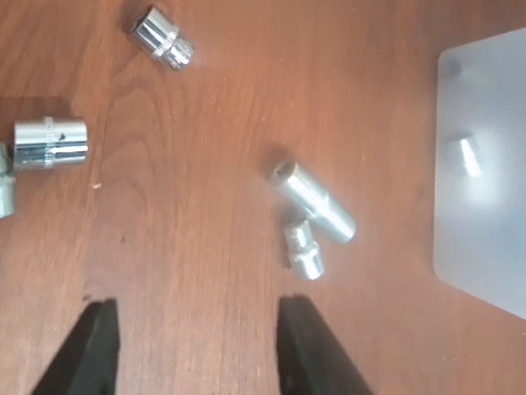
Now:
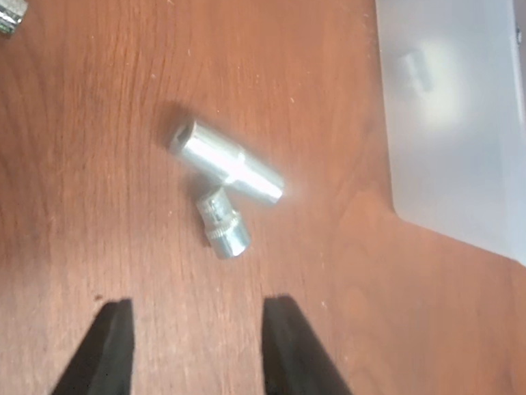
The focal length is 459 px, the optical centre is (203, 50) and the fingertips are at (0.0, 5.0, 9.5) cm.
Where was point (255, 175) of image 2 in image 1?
[335, 215]
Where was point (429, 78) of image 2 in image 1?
[479, 161]
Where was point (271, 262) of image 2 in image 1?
[332, 292]
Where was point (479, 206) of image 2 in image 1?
[513, 278]
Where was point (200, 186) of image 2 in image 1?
[288, 215]
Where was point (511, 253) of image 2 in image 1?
out of view
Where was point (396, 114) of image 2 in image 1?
[445, 187]
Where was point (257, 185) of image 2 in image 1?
[336, 224]
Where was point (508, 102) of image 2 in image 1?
out of view
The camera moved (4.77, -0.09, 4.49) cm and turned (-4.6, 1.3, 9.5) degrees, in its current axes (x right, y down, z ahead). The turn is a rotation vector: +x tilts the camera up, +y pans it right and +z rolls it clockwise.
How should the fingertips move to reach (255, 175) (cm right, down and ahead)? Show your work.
Same point in image 1: (335, 215)
Lens distortion: small
Corrected for the turn = (335, 215) rotated by (4.6, -1.3, -9.5) degrees = (343, 151)
Disparity in x = 343 − 255 = 88 px
Pixels from centre = 343 − 203 = 140 px
Depth = (focal length × move right − pixels from centre × move ahead) ÷ disparity = (459 × 4.77 − 140 × 4.49) ÷ 88 = (2189.43 − 628.6) ÷ 88 = 1560.83 ÷ 88 = 17.7 cm
Right of the camera ≈ 2.0 cm
Down from the camera ≈ 4.5 cm
Offset = (right, down, depth) − fingertips = (2.0, 4.5, 17.7) − (0.0, 5.0, 9.5) = (2.0, -0.5, 8.2) cm
If I closed now, would that point be between the fingertips? no
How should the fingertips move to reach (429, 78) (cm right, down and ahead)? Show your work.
Same point in image 1: (479, 161)
Lens distortion: small
Corrected for the turn = (479, 161) rotated by (4.6, -1.3, -9.5) degrees = (473, 77)
Disparity in x = 473 − 429 = 44 px
Pixels from centre = 473 − 203 = 270 px
Depth = (focal length × move right − pixels from centre × move ahead) ÷ disparity = (459 × 4.77 − 270 × 4.49) ÷ 44 = (2189.43 − 1212.3) ÷ 44 = 977.13 ÷ 44 = 22.2 cm
Right of the camera = (x − centre x) × depth ÷ focal length = (429 − 203) × 22.2 ÷ 459 = 10.9 cm
Down from the camera = (y − centre y) × depth ÷ focal length = (78 − 50) × 22.2 ÷ 459 = 1.4 cm
Offset = (right, down, depth) − fingertips = (10.9, 1.4, 22.2) − (0.0, 5.0, 9.5) = (10.9, -3.6, 12.7) cm
If I closed now, would that point be between the fingertips? no
